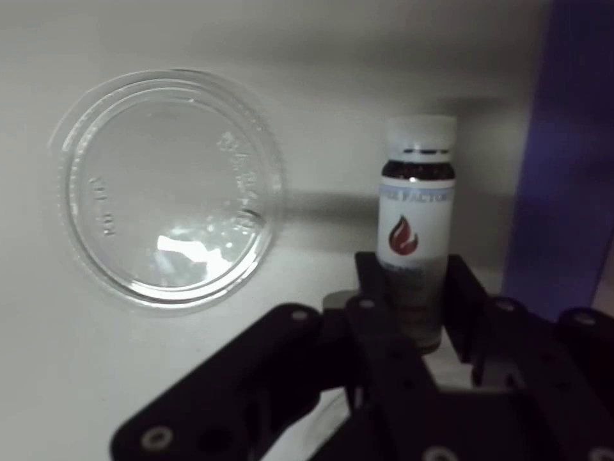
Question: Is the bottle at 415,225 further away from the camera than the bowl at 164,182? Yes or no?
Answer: No.

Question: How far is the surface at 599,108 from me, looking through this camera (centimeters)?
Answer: Around 22cm.

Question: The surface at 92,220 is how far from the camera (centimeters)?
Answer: That's 25cm.

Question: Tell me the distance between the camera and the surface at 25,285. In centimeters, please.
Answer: Looks like 26cm.

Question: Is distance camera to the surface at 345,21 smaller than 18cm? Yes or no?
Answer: No.

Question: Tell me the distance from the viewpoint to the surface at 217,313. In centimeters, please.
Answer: The surface at 217,313 sits about 25cm away.

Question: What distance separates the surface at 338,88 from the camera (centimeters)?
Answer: About 23cm from the camera.

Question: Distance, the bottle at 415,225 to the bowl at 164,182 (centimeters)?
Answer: Close to 15cm.

